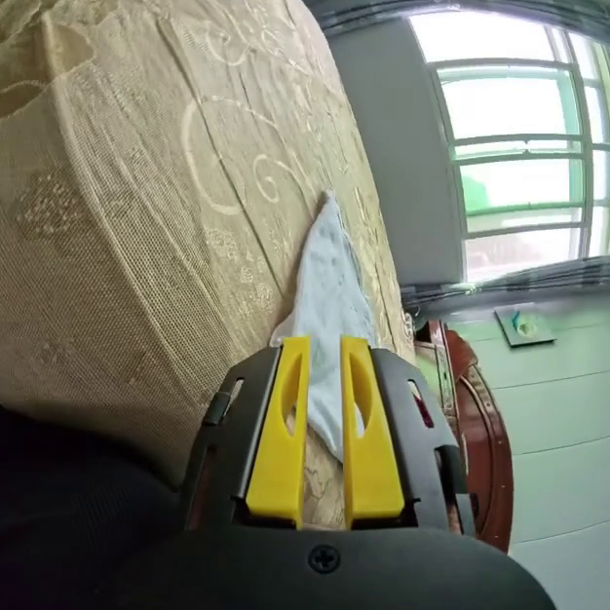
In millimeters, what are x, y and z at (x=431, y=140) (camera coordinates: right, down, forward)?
(905, -1263, 1753)

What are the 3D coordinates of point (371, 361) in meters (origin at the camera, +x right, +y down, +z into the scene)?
(0.026, 0.021, 0.103)

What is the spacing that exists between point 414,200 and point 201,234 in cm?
224.2

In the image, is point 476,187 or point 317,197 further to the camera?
point 476,187

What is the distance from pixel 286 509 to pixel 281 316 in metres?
0.20

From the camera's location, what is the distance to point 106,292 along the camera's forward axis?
110 mm

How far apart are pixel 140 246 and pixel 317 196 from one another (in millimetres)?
362

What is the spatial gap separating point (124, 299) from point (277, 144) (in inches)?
11.70

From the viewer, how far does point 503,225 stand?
2.02m

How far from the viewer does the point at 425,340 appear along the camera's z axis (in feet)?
6.71

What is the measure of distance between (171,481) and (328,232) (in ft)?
1.11

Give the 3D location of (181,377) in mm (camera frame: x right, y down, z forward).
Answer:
(-68, 37, 138)

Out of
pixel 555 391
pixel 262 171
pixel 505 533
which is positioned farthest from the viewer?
pixel 555 391

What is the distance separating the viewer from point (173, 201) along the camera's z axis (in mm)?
144

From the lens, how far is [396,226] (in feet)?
7.20

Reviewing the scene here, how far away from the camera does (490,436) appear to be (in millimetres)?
1264

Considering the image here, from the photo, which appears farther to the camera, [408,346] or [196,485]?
[408,346]

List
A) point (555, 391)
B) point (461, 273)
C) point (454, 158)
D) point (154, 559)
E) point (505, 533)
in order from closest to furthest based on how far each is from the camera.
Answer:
1. point (154, 559)
2. point (505, 533)
3. point (555, 391)
4. point (454, 158)
5. point (461, 273)

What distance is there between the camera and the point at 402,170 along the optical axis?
6.312 feet

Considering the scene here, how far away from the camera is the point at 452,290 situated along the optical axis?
2.27 metres

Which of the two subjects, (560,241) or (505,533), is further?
(560,241)

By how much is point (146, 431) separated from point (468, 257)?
2.74 metres

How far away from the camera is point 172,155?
14.6cm
